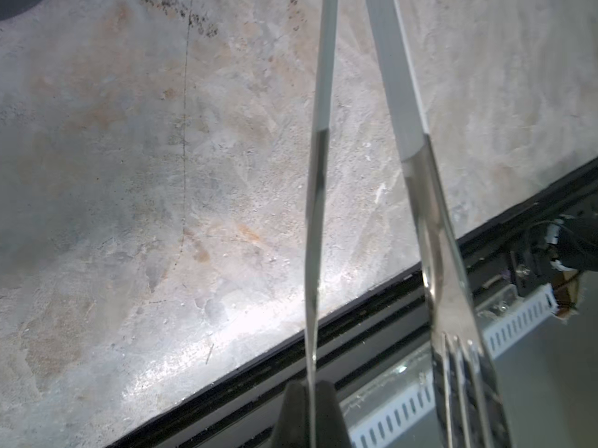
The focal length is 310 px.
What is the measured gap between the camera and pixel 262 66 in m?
0.274

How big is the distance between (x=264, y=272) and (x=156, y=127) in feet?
0.469

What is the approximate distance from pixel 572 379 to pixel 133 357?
580mm

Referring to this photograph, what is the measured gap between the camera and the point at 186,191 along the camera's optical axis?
0.254 meters

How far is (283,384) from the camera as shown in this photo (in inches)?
11.28

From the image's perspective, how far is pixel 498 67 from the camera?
0.386 meters

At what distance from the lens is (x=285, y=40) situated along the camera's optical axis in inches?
11.09

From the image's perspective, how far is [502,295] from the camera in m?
0.385

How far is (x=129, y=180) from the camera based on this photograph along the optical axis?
0.239m

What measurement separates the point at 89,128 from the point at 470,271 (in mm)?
407

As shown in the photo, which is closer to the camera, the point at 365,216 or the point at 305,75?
the point at 305,75

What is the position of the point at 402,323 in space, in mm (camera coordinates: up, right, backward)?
(-100, 112, -334)

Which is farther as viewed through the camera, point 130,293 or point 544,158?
point 544,158

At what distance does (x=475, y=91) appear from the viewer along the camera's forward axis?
37.1 cm

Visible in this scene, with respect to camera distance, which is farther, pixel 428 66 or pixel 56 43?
pixel 428 66

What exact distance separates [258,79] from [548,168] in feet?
1.380

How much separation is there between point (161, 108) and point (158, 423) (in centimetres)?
23.3

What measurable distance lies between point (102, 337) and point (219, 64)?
0.221 metres

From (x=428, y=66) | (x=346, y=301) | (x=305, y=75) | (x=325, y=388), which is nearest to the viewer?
(x=325, y=388)

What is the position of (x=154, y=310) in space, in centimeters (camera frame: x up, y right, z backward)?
(-6.3, -11.2, -24.7)

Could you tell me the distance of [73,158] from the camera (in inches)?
8.87

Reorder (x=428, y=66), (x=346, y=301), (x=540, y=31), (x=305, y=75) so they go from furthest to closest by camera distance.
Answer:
(x=540, y=31), (x=428, y=66), (x=346, y=301), (x=305, y=75)

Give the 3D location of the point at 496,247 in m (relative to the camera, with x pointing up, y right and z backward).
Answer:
(-0.028, 0.252, -0.388)
